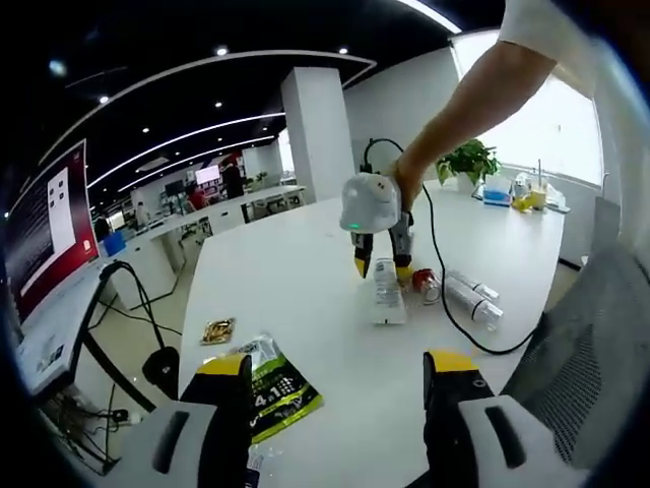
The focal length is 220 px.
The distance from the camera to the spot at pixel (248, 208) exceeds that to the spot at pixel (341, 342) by 430.7 cm.
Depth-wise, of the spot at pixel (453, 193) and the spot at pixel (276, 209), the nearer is the spot at pixel (453, 193).
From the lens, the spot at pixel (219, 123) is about 368.6 cm away.
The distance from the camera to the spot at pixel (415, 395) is 18.1 cm.
